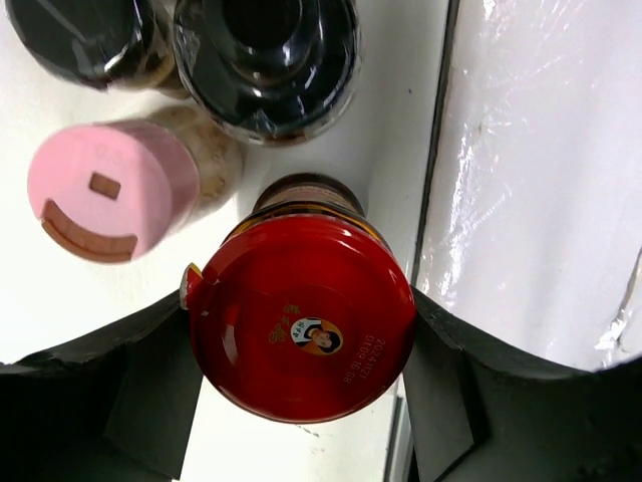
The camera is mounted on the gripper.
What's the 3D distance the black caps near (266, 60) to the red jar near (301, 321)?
74 mm
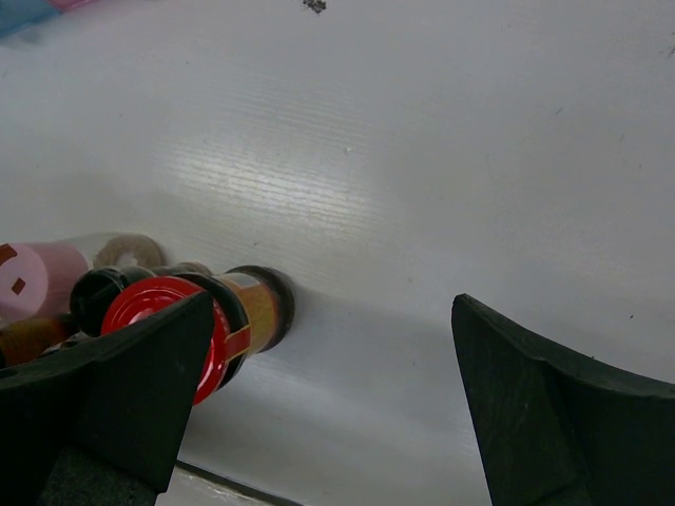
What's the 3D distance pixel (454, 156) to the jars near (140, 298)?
227 mm
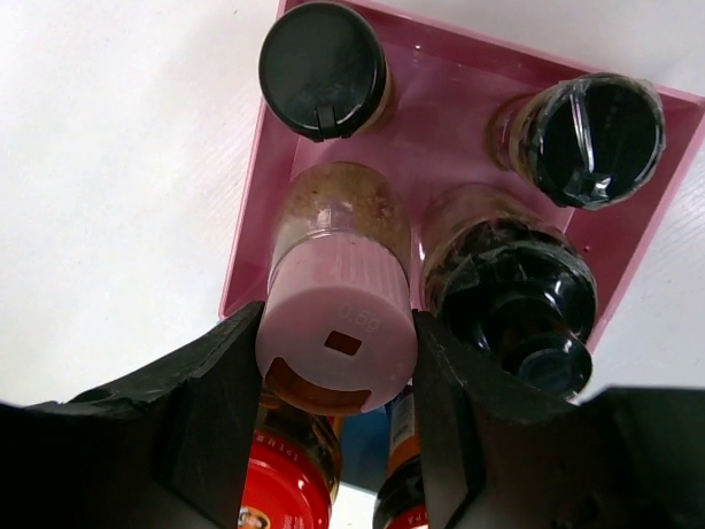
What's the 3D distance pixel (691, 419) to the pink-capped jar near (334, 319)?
95 mm
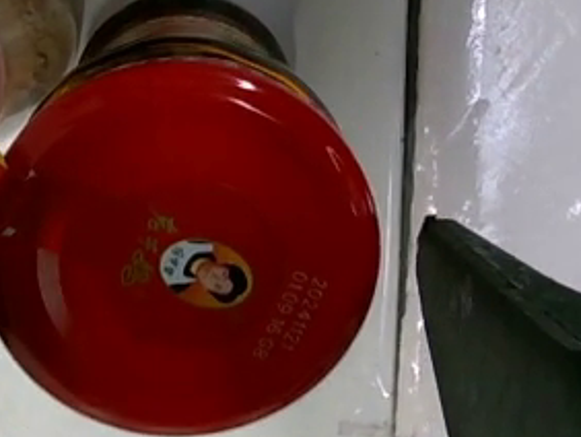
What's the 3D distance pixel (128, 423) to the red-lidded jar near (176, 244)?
34 mm
